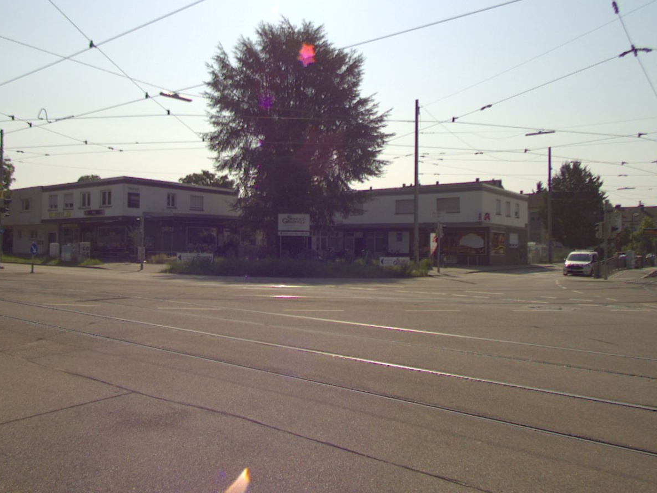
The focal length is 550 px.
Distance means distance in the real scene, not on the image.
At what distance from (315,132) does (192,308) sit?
3064cm

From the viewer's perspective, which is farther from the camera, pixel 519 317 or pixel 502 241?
pixel 502 241

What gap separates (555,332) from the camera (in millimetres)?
10463

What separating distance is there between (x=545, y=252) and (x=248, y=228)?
36.2 m

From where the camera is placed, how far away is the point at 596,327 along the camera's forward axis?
11.1 metres

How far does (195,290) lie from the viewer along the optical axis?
677 inches

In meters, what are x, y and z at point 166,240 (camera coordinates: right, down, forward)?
(-13.88, -0.48, 46.01)

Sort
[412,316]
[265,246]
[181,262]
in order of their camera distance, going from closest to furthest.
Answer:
[412,316] → [181,262] → [265,246]

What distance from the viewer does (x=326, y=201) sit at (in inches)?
1650

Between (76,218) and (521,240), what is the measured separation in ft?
145

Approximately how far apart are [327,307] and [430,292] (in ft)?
21.0

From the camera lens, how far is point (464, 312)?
1301cm

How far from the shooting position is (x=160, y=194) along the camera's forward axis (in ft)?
157

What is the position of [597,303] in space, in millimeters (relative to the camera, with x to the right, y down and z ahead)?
(7291, 1506, 16639)

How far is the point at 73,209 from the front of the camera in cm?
4870

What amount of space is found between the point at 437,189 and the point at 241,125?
20361mm

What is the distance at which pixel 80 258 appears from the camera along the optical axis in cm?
3763

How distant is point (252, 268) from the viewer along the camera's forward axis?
30.8 m

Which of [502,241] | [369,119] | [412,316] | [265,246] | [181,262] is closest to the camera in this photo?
[412,316]

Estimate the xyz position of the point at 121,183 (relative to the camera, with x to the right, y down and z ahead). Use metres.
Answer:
(-17.35, -5.13, 44.54)

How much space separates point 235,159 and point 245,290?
28865 mm

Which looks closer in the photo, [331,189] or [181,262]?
[181,262]

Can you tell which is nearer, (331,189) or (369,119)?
(369,119)
